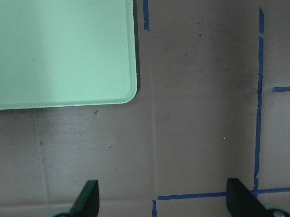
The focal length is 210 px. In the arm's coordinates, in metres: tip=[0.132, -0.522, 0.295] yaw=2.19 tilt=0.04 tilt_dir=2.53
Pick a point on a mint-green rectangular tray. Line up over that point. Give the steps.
Mint-green rectangular tray: pixel (64, 50)
Where the gripper would land: (148, 123)
Error right in the picture ≈ -0.166 m
Error up in the picture ≈ 0.155 m
Picture right, in the arm's axes = (cos(yaw), sin(yaw)) = (cos(2.19), sin(2.19)) = (-0.580, 0.814)
Picture up, in the arm's axes = (-sin(yaw), cos(yaw)) = (-0.814, -0.580)
Move = error right × picture right + error up × picture up = -0.166 × (-0.580, 0.814) + 0.155 × (-0.814, -0.580) = (-0.030, -0.225) m
Target = tip + move = (0.132, -0.522) + (-0.030, -0.225) = (0.102, -0.747) m
Distance to move = √((-0.030)² + (-0.225)²) = 0.227 m
Lined up before moving (within 0.02 m)? 0.227 ≥ 0.02, so no
